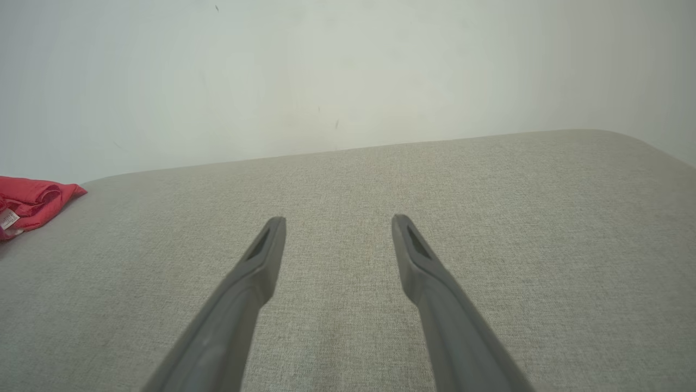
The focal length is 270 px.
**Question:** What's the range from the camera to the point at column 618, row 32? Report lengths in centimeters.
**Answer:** around 43.8 cm

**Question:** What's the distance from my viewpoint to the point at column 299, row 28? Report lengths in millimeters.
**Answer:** around 500 mm

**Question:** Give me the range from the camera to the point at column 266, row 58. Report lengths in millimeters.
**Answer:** around 536 mm

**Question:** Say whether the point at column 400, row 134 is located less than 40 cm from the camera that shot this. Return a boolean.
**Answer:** false

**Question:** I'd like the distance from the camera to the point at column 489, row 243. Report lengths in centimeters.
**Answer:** around 22.2 cm

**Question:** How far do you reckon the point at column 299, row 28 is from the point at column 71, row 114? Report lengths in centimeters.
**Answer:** around 64.5 cm

